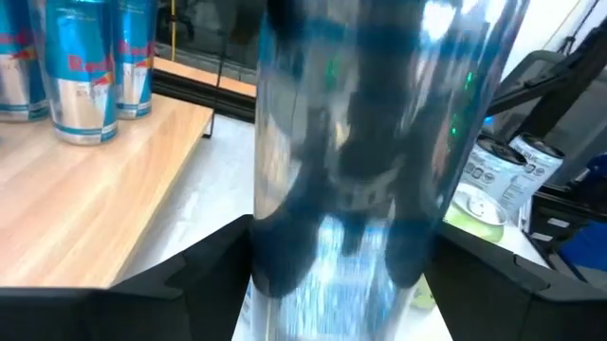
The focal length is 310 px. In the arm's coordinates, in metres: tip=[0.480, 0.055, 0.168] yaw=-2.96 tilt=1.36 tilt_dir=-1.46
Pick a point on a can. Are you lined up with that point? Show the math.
Can: at (356, 151)
Going straight down, the gripper lands: below the picture
Offset right in the picture ≈ -0.013 m
Offset up in the picture ≈ -0.026 m (measured parallel to the ground, though from here the point appears above the landing spot)
Picture right, in the arm's axes = (cos(yaw), sin(yaw)) = (cos(-2.96), sin(-2.96)) = (-0.984, -0.181)
Picture up, in the arm's axes = (-sin(yaw), cos(yaw)) = (0.181, -0.984)
Move = offset right · picture right + offset up · picture up = -0.013 · (-0.984, -0.181) + (-0.026) · (0.181, -0.984) = (0.008, 0.028) m
New position = tip + move = (0.480, 0.055) + (0.008, 0.028) = (0.488, 0.083) m
Distance to move = √(0.008² + 0.028²) = 0.029 m
Lined up (within 0.02 m)? 0.029 ≥ 0.02, so no
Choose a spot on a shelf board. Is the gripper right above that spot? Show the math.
Shelf board: at (95, 205)
Going straight down, the gripper lands: below the picture
Offset right in the picture ≈ -0.143 m
Offset up in the picture ≈ 0.102 m
Picture right, in the arm's axes = (cos(yaw), sin(yaw)) = (cos(-2.96), sin(-2.96)) = (-0.984, -0.181)
Picture up, in the arm's axes = (-sin(yaw), cos(yaw)) = (0.181, -0.984)
Move = offset right · picture right + offset up · picture up = -0.143 · (-0.984, -0.181) + 0.102 · (0.181, -0.984) = (0.159, -0.074) m
New position = tip + move = (0.480, 0.055) + (0.159, -0.074) = (0.639, -0.019) m
Distance to move = √(0.159² + (-0.074)²) = 0.175 m
Lined up (within 0.02 m)? 0.175 ≥ 0.02, so no
